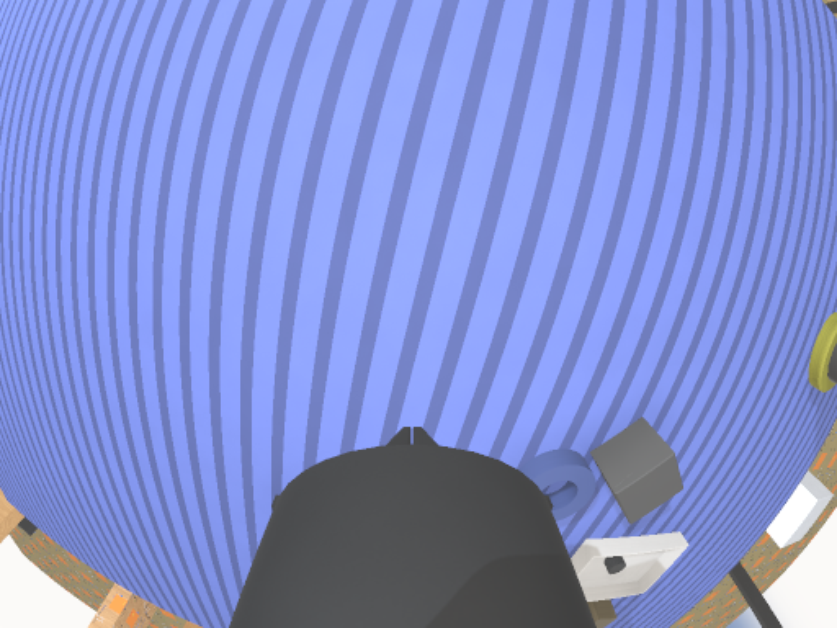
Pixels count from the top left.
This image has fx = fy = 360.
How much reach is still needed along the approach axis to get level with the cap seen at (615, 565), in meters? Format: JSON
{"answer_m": 0.050}
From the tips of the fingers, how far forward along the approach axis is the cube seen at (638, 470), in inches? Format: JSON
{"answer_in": 1.0}
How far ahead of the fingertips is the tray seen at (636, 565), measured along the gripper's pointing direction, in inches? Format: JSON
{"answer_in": 2.5}
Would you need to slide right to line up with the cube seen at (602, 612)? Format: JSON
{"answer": true}
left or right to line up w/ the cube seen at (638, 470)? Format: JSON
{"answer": "right"}
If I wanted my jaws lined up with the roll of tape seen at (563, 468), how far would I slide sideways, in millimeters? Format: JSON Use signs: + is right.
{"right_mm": 104}
